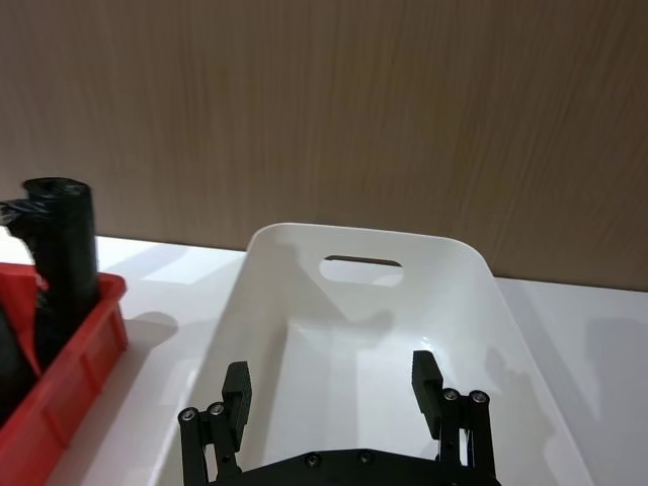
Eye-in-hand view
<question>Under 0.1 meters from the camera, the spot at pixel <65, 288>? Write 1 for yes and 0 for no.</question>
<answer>0</answer>
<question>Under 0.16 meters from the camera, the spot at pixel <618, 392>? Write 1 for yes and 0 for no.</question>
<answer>0</answer>
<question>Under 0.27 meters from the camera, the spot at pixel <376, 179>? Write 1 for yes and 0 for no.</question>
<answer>0</answer>
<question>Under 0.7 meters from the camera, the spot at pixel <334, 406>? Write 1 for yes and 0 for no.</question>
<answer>1</answer>
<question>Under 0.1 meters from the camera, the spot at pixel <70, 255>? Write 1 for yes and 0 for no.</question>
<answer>0</answer>
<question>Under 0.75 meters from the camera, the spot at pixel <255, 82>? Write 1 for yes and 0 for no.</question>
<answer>1</answer>
